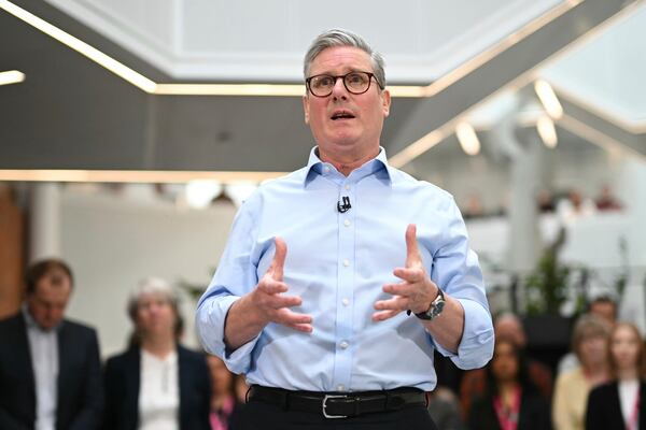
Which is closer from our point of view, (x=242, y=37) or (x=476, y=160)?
(x=242, y=37)

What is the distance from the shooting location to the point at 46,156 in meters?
7.59

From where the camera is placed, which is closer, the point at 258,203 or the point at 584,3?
the point at 258,203

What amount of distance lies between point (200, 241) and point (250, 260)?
23.7m

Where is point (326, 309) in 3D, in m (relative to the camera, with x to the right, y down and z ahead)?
(0.01, 0.21, 4.23)

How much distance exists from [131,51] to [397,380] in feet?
11.7

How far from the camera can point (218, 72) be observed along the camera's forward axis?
8.14 metres

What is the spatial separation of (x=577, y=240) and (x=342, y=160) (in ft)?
84.1

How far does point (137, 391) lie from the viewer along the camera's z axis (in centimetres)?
891

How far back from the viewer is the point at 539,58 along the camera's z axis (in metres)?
9.23

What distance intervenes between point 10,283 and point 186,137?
9447 mm

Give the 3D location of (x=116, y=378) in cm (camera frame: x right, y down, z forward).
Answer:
(-98, 78, 903)

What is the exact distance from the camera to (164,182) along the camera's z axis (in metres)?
9.61

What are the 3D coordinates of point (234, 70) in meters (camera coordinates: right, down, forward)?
(-0.38, -0.62, 8.16)

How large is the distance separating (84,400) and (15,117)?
217 centimetres

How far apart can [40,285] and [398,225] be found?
4308 mm

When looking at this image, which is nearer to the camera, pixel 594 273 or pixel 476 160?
pixel 594 273

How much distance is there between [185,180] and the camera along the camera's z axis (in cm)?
967

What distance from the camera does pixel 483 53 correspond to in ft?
27.9

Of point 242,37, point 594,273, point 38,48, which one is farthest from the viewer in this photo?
point 594,273

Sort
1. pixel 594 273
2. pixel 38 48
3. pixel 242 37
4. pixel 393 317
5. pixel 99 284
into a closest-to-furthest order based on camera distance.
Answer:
pixel 393 317 → pixel 38 48 → pixel 242 37 → pixel 594 273 → pixel 99 284

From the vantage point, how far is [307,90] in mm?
4499

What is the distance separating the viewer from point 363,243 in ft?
14.1
